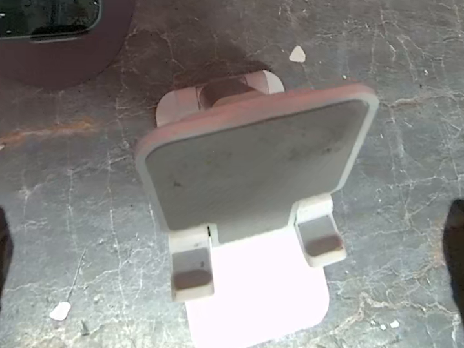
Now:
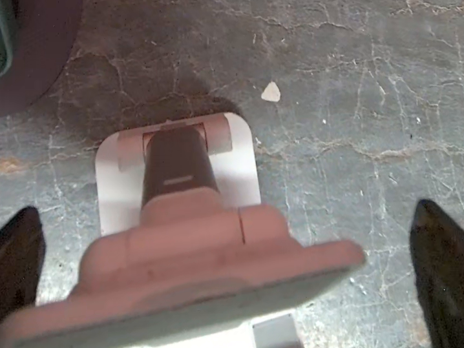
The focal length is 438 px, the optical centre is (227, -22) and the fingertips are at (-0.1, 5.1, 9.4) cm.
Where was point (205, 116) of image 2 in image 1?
[244, 74]
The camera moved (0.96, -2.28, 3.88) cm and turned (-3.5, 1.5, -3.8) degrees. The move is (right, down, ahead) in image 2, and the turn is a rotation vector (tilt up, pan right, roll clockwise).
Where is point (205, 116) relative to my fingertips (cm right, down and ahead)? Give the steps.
In image 1: (244, 74)
Lens distortion: small
With the camera's turn undone = (244, 74) rotated by (3.5, -1.5, 3.8) degrees = (227, 47)
Parallax in y = 47 - 116 = -69 px
Pixels from centre = 47 - (-22) = 69 px
Depth = (focal length * move down - pixels from centre * move ahead) / parallax = (438 * (-2.28) - 69 * 3.88) / (-69) = (-998.64 - 267.72) / (-69) = -1266.36 / (-69) = 18.4 cm
Right of the camera ≈ -0.9 cm
Down from the camera ≈ 5.4 cm
Offset = (right, down, depth) - fingertips = (-0.9, 5.4, 18.4) - (-0.1, 5.1, 9.4) = (-0.8, 0.3, 9.0) cm
Would the fingertips close on that exact spot? no
